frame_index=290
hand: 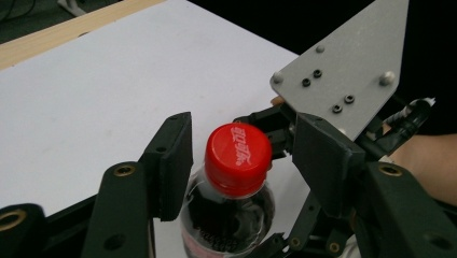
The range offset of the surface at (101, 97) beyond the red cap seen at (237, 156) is 25.9 centimetres.
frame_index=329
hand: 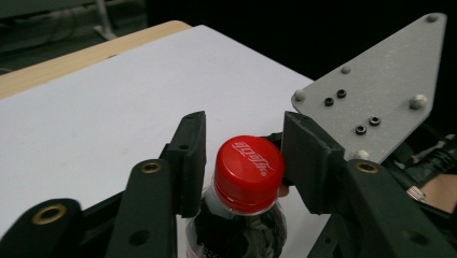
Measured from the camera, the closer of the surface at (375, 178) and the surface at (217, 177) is the surface at (375, 178).
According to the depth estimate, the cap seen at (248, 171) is 10.1 centimetres from the camera.
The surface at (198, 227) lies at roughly 12.8 centimetres from the camera.
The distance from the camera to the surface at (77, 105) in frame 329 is 37.7 centimetres.
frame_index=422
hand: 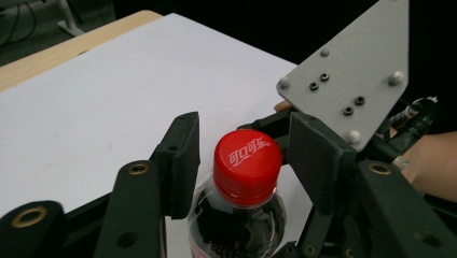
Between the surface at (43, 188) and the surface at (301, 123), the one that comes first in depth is the surface at (301, 123).
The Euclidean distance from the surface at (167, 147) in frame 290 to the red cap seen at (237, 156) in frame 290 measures 3.6 centimetres.
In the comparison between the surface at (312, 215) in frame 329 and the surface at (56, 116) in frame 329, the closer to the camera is the surface at (312, 215) in frame 329.
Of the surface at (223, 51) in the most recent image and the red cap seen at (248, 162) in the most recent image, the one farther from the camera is the surface at (223, 51) in the most recent image.
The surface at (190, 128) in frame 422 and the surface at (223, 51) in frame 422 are 46.9 centimetres apart.
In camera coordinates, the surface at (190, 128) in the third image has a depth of 9.8 centimetres.
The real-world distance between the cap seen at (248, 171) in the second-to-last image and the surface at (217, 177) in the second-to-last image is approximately 1.5 centimetres.
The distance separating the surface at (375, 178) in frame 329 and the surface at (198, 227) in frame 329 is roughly 9.5 centimetres.
